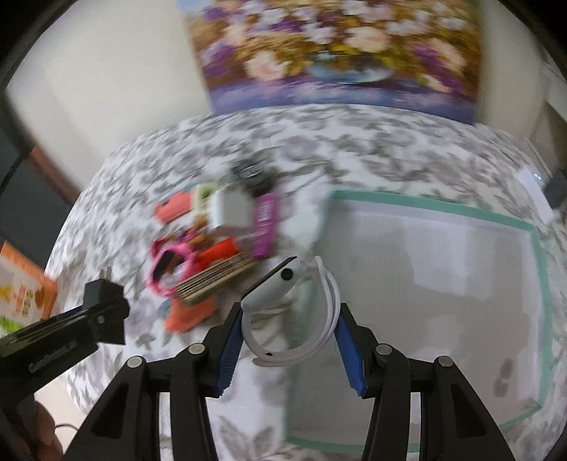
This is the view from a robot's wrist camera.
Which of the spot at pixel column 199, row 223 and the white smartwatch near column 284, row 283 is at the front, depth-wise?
The nearer one is the white smartwatch near column 284, row 283.
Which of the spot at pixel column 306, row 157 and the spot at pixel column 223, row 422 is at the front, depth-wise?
The nearer one is the spot at pixel column 223, row 422.
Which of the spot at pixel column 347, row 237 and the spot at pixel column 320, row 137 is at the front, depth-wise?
The nearer one is the spot at pixel column 347, row 237.
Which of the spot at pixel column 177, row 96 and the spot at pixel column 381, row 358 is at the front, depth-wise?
The nearer one is the spot at pixel column 381, row 358.
